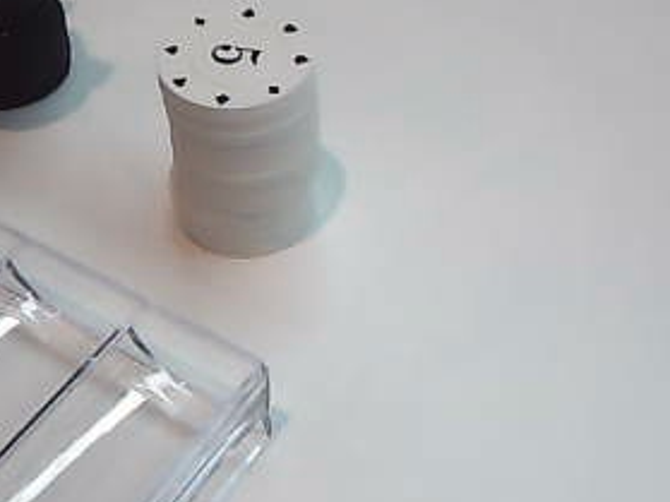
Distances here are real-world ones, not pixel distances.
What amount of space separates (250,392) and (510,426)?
0.205 feet

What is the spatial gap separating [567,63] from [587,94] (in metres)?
0.01

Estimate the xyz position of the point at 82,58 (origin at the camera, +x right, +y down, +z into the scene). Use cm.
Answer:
(-8.3, -6.3, 35.7)

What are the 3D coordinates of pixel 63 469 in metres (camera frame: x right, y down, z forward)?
(-0.064, 0.052, 0.255)

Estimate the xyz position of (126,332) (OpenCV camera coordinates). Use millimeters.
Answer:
(-54, 21, 281)

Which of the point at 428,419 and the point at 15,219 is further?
the point at 15,219

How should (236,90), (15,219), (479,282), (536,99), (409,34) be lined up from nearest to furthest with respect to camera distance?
1. (236,90)
2. (479,282)
3. (15,219)
4. (536,99)
5. (409,34)

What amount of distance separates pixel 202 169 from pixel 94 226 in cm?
4.9

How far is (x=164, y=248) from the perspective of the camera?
0.988 feet

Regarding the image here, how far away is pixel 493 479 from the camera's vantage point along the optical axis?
0.25 meters

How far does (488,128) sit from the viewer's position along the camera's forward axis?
0.33 meters

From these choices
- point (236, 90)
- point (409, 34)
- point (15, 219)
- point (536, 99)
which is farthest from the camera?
point (409, 34)

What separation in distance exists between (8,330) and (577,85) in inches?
7.23

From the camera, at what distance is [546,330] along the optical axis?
278 mm

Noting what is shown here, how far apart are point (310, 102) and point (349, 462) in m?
0.09

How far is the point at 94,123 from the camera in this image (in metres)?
0.34

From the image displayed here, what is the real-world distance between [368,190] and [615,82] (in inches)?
3.46

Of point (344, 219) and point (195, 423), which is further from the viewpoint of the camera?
point (344, 219)

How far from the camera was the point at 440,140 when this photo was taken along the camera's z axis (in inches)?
12.82

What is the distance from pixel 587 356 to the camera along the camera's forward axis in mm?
272

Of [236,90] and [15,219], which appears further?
[15,219]

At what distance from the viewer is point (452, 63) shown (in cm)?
34.8

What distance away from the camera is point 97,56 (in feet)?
1.18
